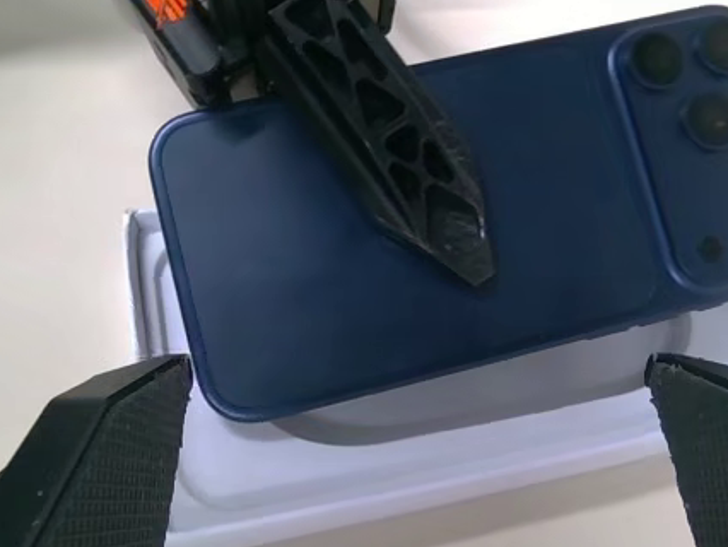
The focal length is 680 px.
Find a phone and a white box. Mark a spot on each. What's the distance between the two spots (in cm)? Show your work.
Phone: at (638, 161), depth: about 15.8 cm
White box: at (559, 412), depth: about 16.8 cm
Difference across the image: about 6.2 cm
Depth difference = 16.8 - 15.8 = 1.0 cm
Total distance = sqrt(difference across the image^2 + depth difference^2) = sqrt(6.2^2 + 1.0^2) = 6.3 cm
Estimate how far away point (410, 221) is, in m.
0.142
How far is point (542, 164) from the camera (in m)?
0.154
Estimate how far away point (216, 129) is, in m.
0.154
